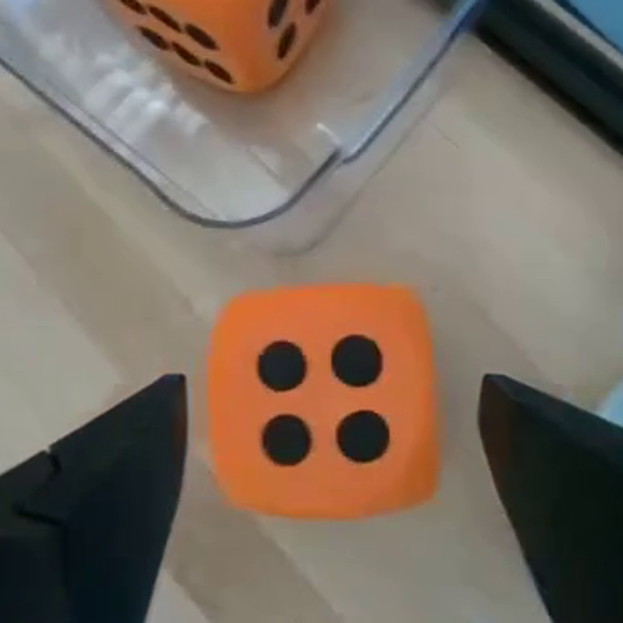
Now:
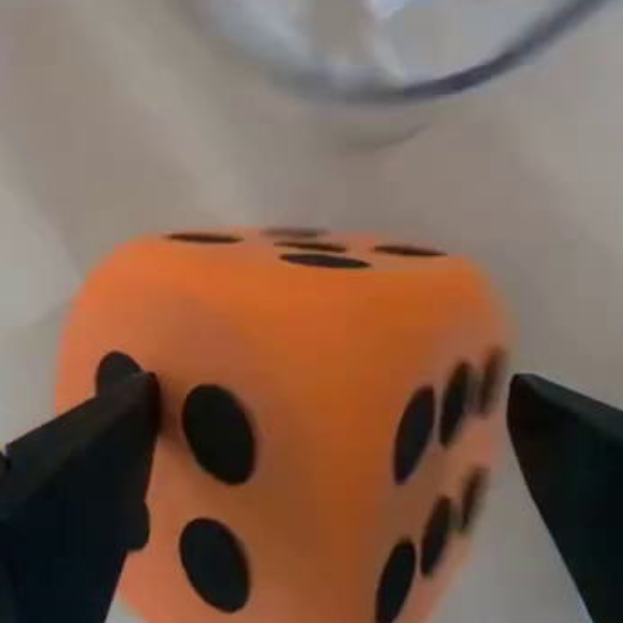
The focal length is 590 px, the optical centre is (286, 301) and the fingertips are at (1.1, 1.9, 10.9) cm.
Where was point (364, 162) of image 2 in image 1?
[292, 264]
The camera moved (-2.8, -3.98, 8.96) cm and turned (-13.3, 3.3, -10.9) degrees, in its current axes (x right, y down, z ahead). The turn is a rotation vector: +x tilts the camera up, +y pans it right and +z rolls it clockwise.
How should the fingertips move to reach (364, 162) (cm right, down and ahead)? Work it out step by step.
Match in image 1: (292, 264)
Lens distortion: small
Without the rotation = (292, 264) rotated by (13.3, -3.3, 10.9) degrees = (278, 121)
Parallax in x = 278 - 364 = -86 px
Pixels from centre = 278 - 286 = -8 px
Depth = (focal length * move right - pixels from centre * move ahead) / parallax = (590 * (-2.8) - (-8) * 8.96) / (-86) = (-1652 - (-71.68)) / (-86) = -1580.32 / (-86) = 18.4 cm
Right of the camera = (x - centre x) * depth / focal length = (364 - 286) * 18.4 / 590 = 2.4 cm
Down from the camera = (y - centre y) * depth / focal length = (162 - 301) * 18.4 / 590 = -4.3 cm
From the fingertips = (right, down, depth) - fingertips = (2.4, -4.3, 18.4) - (1.1, 1.9, 10.9) = (1.3, -6.2, 7.5) cm
Is that point where the fingertips would close? no
